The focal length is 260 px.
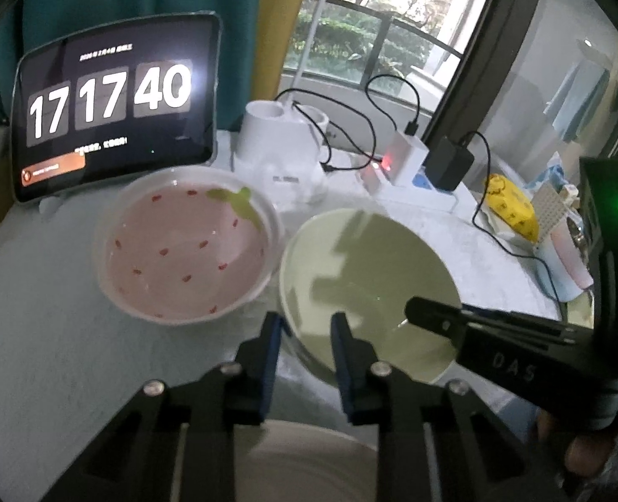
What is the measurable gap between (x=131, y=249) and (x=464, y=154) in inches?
14.45

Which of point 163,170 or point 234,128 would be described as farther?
point 234,128

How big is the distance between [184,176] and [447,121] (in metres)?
0.47

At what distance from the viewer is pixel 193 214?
0.18m

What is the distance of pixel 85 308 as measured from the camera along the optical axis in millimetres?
130

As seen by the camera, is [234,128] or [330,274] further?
[234,128]

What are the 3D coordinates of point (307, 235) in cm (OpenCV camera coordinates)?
(-0.1, -0.9, 15.5)

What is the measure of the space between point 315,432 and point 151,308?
0.12 meters

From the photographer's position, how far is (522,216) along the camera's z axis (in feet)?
1.02

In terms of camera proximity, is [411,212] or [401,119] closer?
[411,212]

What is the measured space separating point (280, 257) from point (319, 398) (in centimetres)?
9.5

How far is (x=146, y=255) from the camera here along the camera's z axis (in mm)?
161

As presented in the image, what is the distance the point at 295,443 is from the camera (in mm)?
102

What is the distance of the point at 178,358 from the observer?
0.451ft

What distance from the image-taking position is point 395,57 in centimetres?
150.7

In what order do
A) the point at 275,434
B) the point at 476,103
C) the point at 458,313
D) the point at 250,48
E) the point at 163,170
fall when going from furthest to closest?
the point at 476,103 → the point at 250,48 → the point at 163,170 → the point at 458,313 → the point at 275,434

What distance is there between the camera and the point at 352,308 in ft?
0.61

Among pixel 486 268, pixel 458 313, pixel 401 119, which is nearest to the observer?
pixel 458 313

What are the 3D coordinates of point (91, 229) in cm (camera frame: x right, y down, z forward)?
(-19.2, -2.1, 16.7)

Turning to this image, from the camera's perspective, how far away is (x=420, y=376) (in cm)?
12.1

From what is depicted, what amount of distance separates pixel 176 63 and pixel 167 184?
0.457 ft

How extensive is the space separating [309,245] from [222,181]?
7.9 cm

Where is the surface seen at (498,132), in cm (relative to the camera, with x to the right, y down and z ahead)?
(164.9, -103.2, 160.8)
